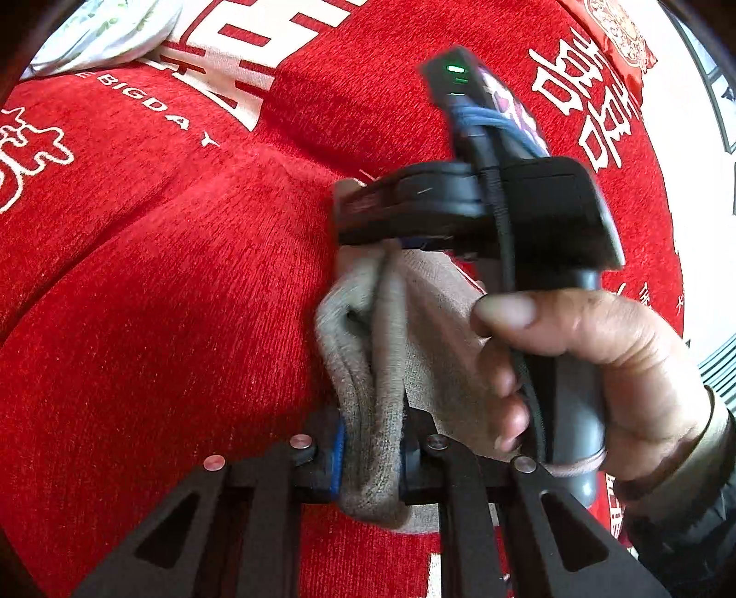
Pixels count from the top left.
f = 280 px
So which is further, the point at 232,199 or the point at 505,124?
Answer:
point at 232,199
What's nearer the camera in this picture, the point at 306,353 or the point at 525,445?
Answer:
point at 525,445
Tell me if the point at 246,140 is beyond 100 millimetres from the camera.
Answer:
yes
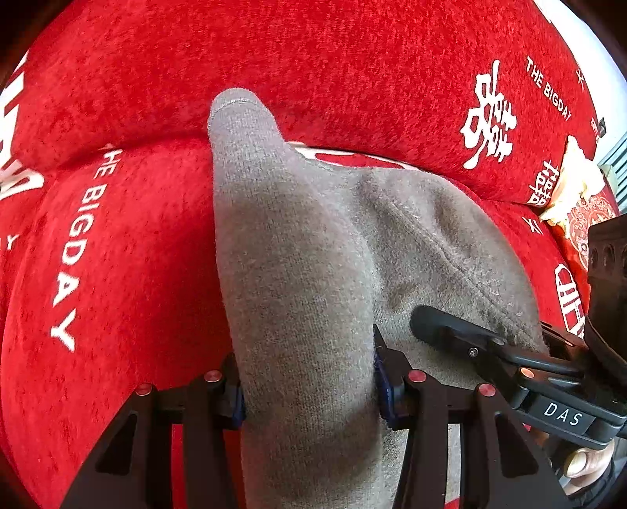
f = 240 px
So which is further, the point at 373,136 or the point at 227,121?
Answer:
point at 373,136
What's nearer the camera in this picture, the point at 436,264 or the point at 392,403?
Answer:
point at 392,403
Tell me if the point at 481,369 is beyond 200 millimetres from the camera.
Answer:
no
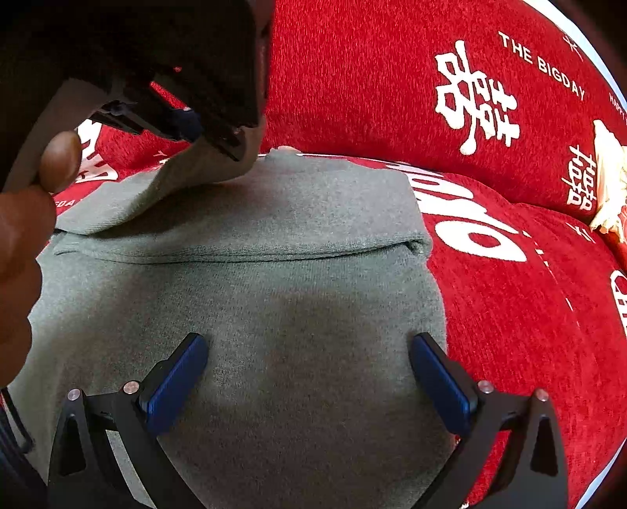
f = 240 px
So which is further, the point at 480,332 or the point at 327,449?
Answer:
point at 480,332
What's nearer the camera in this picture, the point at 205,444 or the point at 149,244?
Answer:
point at 205,444
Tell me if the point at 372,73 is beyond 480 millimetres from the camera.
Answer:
no
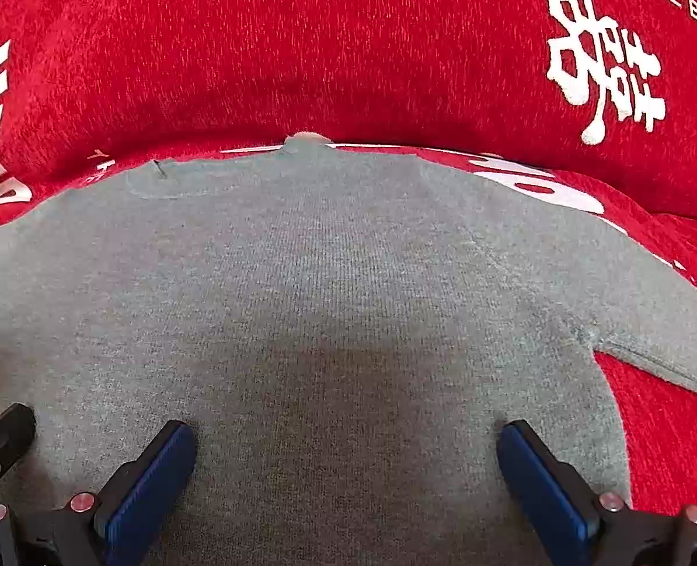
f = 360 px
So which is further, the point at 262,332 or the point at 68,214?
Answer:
point at 68,214
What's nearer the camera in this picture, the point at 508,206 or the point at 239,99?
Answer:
point at 508,206
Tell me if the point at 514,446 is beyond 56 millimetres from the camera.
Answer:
yes
